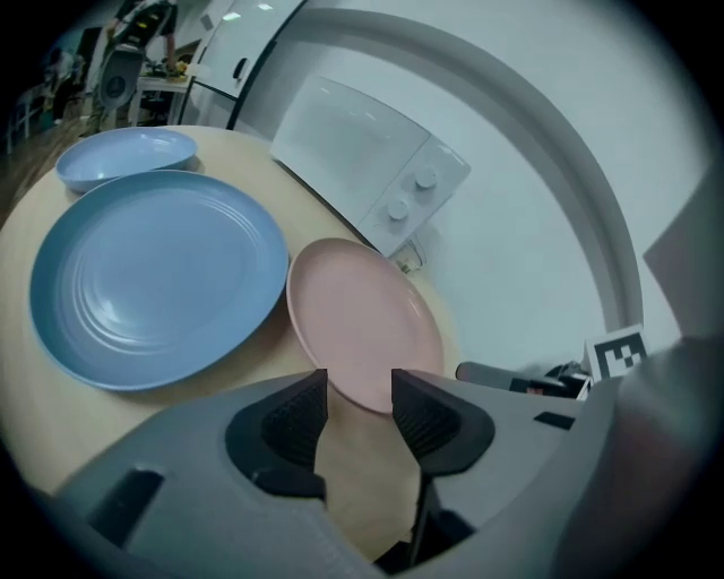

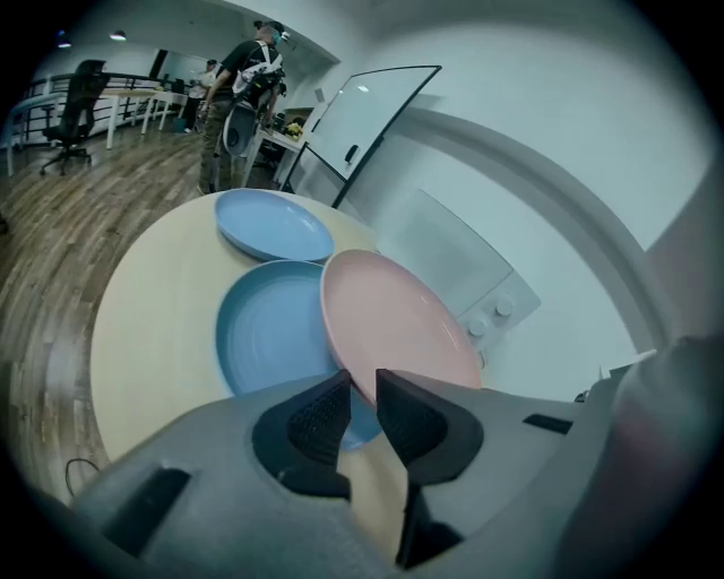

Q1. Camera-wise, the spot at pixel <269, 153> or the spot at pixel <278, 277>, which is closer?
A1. the spot at pixel <278, 277>

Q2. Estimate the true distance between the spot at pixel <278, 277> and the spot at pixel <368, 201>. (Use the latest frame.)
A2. 118.2 cm

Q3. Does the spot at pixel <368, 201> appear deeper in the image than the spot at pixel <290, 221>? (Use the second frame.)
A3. yep

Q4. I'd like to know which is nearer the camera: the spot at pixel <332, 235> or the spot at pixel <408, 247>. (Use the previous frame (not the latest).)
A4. the spot at pixel <332, 235>

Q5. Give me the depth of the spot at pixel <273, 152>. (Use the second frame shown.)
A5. 222.5 cm

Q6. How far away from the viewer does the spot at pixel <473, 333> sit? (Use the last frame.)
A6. 34.7 cm

